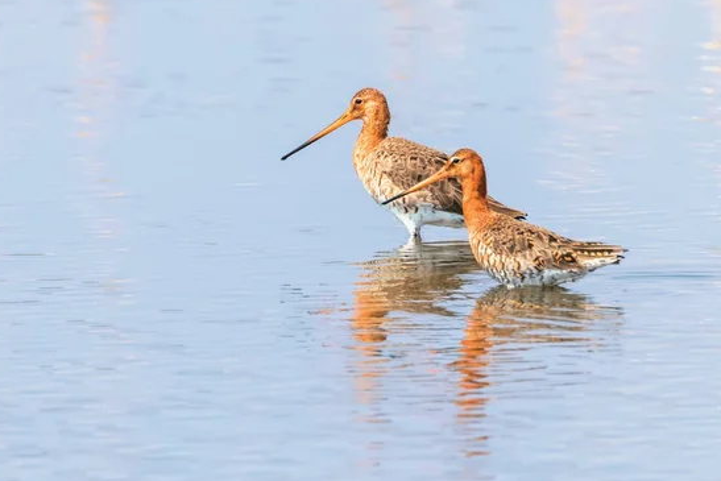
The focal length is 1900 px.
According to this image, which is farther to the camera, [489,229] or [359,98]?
[359,98]

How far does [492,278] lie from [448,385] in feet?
12.1

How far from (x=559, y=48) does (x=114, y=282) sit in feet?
41.7

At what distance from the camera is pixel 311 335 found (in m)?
12.9

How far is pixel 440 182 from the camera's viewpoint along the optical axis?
17093 mm

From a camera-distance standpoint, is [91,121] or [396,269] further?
[91,121]

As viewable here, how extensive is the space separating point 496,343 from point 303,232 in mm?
4342

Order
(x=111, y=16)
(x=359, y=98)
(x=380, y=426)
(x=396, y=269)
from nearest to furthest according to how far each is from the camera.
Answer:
(x=380, y=426) → (x=396, y=269) → (x=359, y=98) → (x=111, y=16)

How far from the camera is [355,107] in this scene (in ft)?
61.7

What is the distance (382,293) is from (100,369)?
3.20 m

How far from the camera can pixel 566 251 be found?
553 inches

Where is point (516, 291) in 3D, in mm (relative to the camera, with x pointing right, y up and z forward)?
(1181, -390, 14425)

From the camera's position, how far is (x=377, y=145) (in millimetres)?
18294

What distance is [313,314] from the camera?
13548 mm

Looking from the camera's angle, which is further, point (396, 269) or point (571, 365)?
point (396, 269)

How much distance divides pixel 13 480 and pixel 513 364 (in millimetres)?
3513

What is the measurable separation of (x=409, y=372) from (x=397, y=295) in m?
2.76

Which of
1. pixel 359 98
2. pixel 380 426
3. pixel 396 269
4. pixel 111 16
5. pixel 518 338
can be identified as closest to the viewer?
pixel 380 426

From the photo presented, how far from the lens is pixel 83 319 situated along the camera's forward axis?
1317 centimetres

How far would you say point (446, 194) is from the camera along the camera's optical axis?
17000 millimetres

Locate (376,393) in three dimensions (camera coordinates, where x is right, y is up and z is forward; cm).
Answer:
(9, -90, 1113)

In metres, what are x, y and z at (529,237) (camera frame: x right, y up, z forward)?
(1.27, 0.02, 14.30)

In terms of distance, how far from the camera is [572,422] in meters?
10.5
